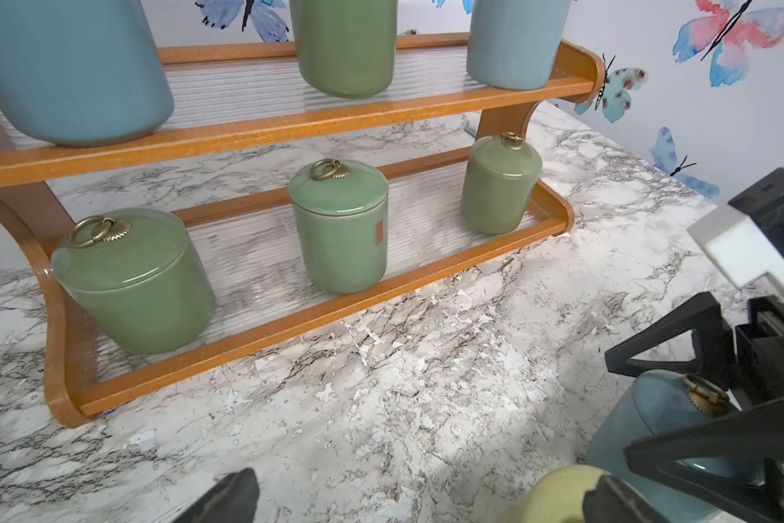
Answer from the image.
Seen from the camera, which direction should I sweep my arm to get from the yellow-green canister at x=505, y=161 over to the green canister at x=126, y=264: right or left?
left
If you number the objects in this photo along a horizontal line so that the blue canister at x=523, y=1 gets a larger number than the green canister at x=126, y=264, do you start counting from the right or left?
left
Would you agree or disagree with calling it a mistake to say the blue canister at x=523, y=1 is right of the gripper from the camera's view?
disagree
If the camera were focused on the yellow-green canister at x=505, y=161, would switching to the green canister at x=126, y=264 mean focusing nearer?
yes
